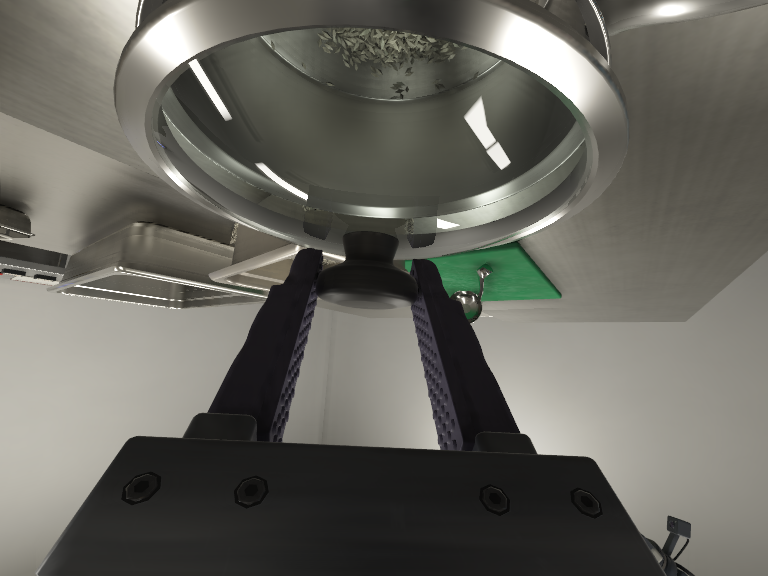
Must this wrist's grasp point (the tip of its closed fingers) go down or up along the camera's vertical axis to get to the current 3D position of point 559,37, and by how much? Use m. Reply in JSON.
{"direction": "up", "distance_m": 0.043}

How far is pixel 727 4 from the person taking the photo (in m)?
0.099

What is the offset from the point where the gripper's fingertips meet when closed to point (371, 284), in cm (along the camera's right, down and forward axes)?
(0.4, 0.7, -4.4)

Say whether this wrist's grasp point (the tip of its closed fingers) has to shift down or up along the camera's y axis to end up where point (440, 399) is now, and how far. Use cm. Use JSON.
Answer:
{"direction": "down", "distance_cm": 3.9}

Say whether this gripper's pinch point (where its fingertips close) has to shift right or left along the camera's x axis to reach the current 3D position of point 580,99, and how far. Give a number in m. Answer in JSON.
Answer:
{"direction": "right", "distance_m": 0.056}

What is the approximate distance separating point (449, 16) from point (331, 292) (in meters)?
0.087

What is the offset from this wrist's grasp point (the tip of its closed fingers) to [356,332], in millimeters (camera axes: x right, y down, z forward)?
(-357, 600, 4561)

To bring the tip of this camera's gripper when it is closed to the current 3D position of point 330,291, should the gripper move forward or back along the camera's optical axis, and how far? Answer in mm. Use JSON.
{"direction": "back", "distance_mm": 39}

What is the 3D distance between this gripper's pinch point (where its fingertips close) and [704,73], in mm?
252

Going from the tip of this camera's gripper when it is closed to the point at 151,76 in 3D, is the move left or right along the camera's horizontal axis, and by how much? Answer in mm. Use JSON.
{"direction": "left", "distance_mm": 50}

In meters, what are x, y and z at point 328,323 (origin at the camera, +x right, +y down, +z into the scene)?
(-0.771, 0.493, 4.943)

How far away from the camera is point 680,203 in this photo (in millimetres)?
395

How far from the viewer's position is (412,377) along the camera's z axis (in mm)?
4145

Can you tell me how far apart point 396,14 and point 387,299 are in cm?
8.4

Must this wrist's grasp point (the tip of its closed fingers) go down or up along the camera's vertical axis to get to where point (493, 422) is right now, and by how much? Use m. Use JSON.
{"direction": "down", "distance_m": 0.039}

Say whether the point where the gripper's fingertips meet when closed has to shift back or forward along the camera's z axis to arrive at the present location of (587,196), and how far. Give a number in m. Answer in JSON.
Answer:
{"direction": "back", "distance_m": 0.032}

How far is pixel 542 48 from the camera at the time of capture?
7.5 centimetres

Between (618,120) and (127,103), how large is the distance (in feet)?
0.447

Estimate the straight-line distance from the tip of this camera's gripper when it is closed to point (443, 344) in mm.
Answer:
70

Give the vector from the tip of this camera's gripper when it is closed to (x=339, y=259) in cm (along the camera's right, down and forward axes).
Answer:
(-3.5, -1.9, 17.9)
